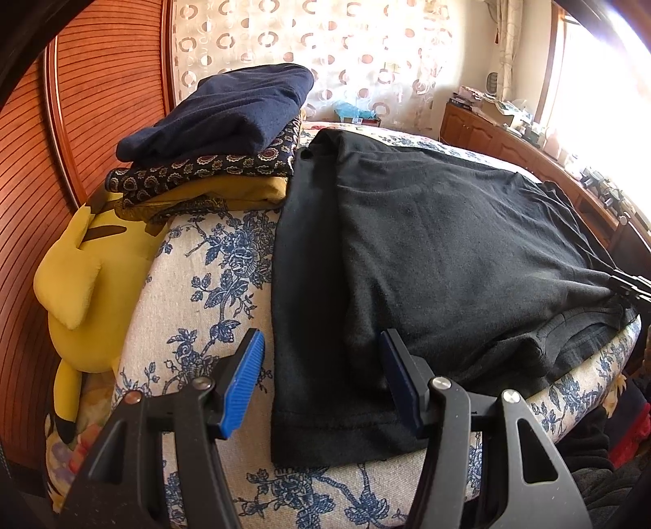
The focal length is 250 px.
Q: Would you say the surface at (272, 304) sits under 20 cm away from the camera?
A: yep
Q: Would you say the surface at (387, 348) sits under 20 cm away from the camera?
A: yep
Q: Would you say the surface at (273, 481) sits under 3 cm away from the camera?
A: nope
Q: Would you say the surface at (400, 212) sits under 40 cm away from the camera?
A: yep
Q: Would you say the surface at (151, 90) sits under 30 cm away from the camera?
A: nope
